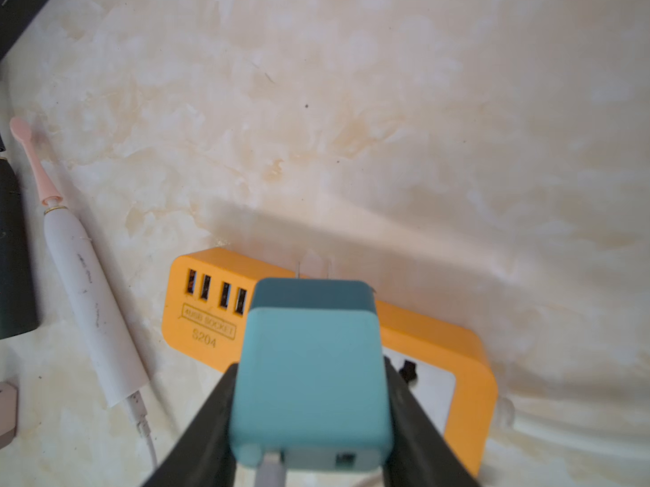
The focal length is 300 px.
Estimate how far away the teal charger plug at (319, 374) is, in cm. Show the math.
Physical span ≈ 3.8 cm
Edges: (237, 372), (385, 377)
Span in pixels = √((385 - 237)² + (377 - 372)²) = 148 px
Distance from the camera = focal length × physical span / span in pixels = 300 × 3.8 / 148 = 7.7 cm
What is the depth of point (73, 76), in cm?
22.4
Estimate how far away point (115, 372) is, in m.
0.191
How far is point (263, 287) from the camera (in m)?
0.093
